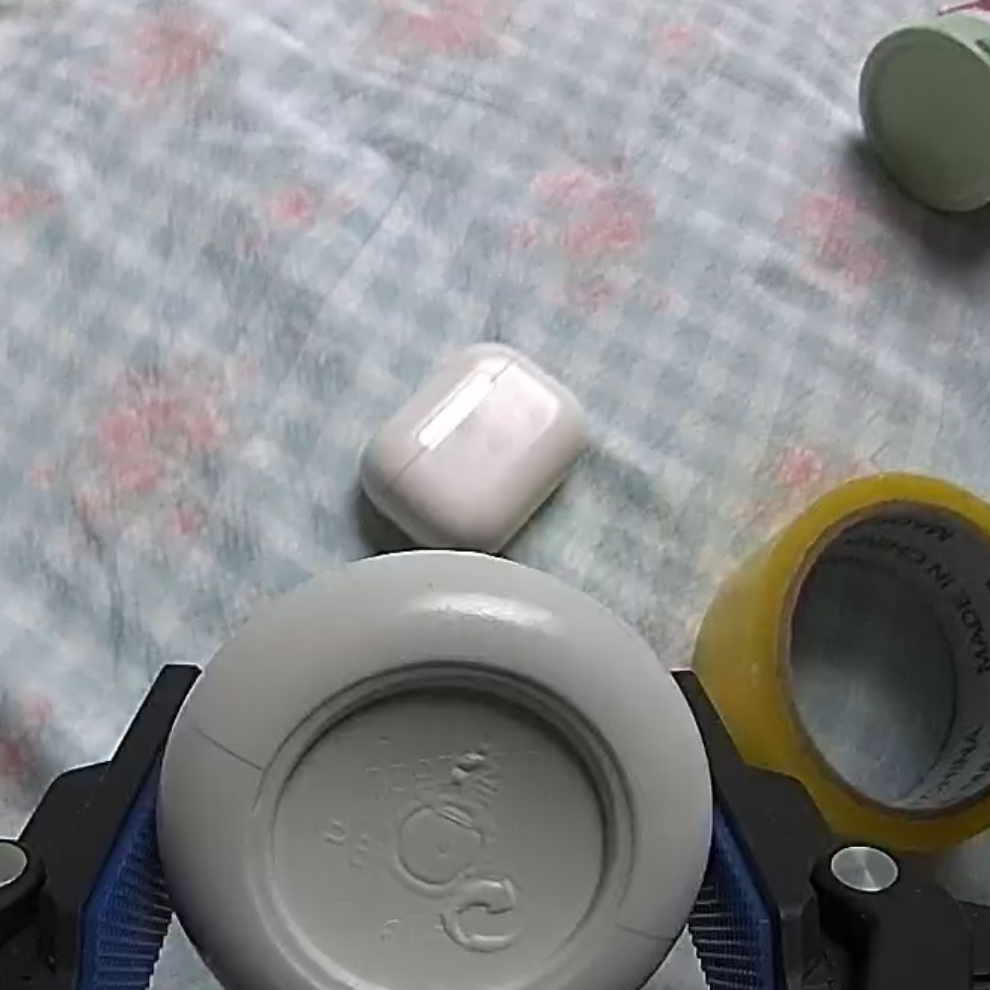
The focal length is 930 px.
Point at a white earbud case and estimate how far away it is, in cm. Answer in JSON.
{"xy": [473, 445], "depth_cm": 23.4}
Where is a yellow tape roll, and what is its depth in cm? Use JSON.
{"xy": [885, 678], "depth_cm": 23.2}
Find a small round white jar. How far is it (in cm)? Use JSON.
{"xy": [433, 814], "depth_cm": 7.9}
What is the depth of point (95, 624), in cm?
22.6
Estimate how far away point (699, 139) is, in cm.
30.1
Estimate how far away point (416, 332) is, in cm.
26.6
